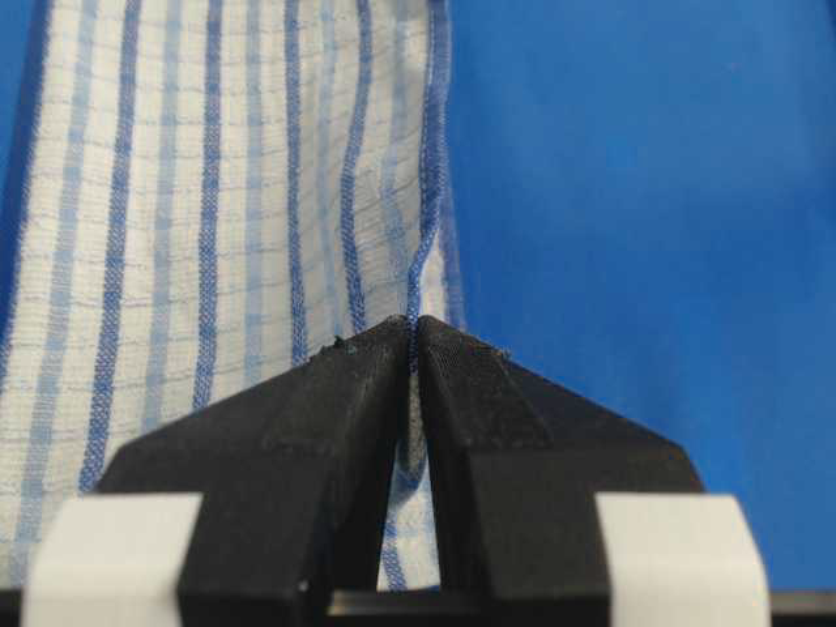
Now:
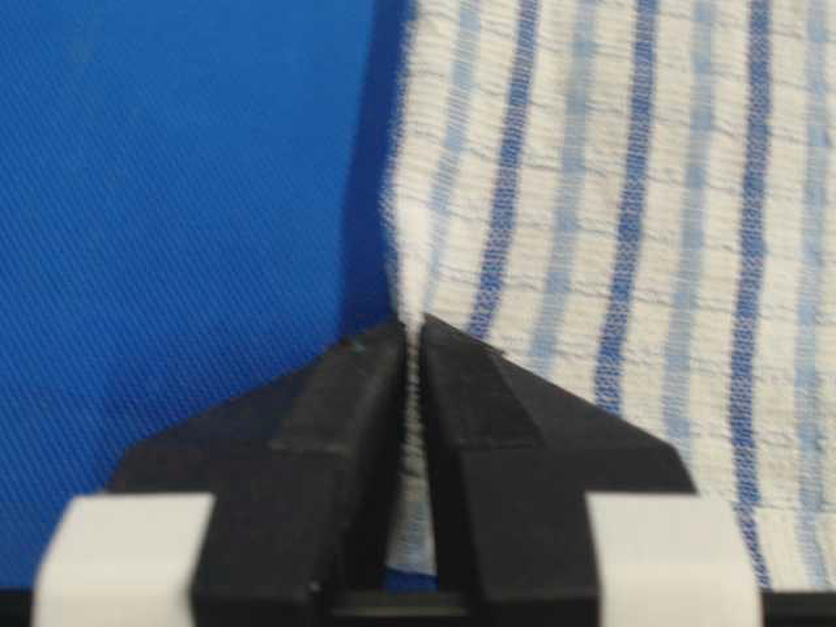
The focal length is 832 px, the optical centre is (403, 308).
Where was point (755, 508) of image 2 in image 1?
hidden
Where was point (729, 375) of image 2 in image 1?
hidden
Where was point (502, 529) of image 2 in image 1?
on the gripper
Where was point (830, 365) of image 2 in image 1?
hidden
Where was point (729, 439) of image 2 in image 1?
hidden
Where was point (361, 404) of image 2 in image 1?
on the gripper
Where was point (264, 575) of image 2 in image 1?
on the gripper
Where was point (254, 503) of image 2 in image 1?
on the gripper
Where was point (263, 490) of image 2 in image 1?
on the gripper
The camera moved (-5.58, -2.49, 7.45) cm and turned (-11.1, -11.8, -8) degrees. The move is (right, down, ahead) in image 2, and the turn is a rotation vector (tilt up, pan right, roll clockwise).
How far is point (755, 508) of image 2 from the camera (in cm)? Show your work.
Same point in image 1: hidden, so can't triangulate
Estimated depth ≈ 16.5 cm
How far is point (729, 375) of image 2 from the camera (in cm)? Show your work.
Same point in image 1: hidden, so can't triangulate
Estimated depth ≈ 16.8 cm
